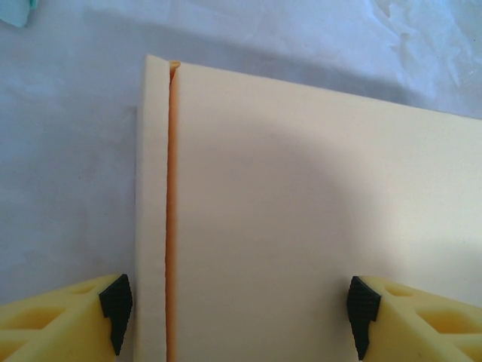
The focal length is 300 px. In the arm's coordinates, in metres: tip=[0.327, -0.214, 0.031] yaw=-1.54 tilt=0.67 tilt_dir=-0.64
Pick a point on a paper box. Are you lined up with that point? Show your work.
Paper box: pixel (301, 227)
Spot straight below the gripper: (238, 291)
Error right in the image ≈ 0.021 m
Error up in the image ≈ 0.019 m
Image right, in the arm's axes = (cos(yaw), sin(yaw)) = (cos(-1.54), sin(-1.54)) = (0.031, -1.000)
Image up, in the arm's axes = (-sin(yaw), cos(yaw)) = (1.000, 0.031)
Move = error right × image right + error up × image up = 0.021 × (0.031, -1.000) + 0.019 × (1.000, 0.031) = (0.020, -0.020) m
Target = tip + move = (0.327, -0.214) + (0.020, -0.020) = (0.347, -0.234) m
Distance to move = √(0.020² + (-0.020)²) = 0.028 m
Lined up (within 0.02 m)? 0.028 ≥ 0.02, so no
